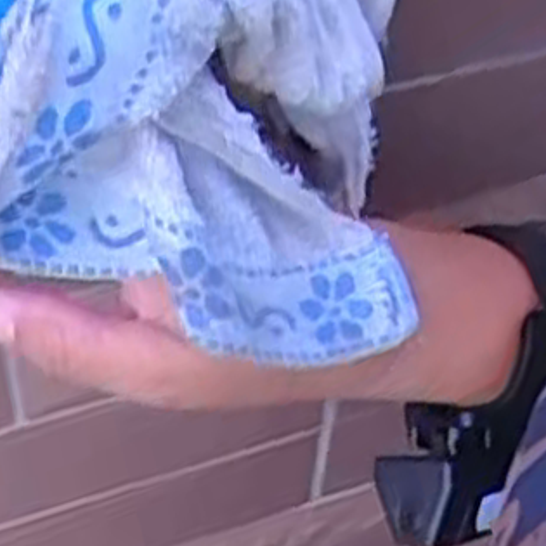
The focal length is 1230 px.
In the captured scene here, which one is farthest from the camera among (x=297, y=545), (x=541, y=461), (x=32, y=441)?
(x=297, y=545)

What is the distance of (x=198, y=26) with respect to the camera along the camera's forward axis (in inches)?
11.48

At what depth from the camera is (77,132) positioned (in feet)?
0.946

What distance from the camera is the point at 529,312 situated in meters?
0.386

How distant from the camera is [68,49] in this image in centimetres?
27.9

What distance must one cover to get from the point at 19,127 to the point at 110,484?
268mm

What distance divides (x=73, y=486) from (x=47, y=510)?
0.017m

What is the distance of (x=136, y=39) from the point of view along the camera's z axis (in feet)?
0.933

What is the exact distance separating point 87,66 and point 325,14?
0.281 feet

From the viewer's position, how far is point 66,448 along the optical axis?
488 millimetres

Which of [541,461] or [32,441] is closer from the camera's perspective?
[541,461]

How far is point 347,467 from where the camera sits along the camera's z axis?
23.09 inches

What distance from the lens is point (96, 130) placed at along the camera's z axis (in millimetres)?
291

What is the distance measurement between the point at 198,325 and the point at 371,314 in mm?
58

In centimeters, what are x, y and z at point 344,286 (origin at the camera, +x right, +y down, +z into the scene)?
(2.0, 0.4, 35.2)

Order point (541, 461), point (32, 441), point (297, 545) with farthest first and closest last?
point (297, 545), point (32, 441), point (541, 461)

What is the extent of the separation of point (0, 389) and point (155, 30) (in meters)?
0.201

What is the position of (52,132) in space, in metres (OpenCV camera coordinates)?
(-0.051, -0.033, 0.284)

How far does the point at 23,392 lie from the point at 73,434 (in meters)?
0.039

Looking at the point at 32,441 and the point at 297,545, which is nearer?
the point at 32,441

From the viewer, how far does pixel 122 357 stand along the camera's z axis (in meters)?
0.346

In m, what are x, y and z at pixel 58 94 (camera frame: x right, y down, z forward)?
(-0.049, -0.041, 0.280)
